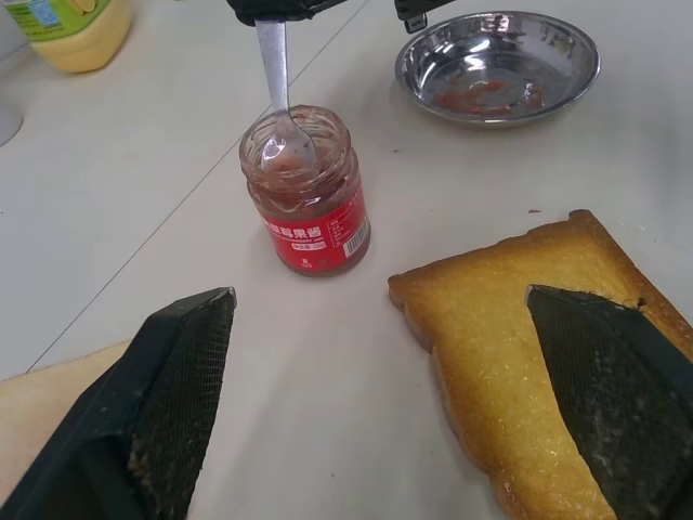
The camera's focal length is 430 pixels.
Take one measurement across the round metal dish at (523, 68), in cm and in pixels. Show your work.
Real size ≈ 14.1 cm
Edges: (394, 68), (600, 68)
Apparent size = 600 − 394 = 206 px
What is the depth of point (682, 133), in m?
0.27
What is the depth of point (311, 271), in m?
0.24
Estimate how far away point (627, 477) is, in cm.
6.7
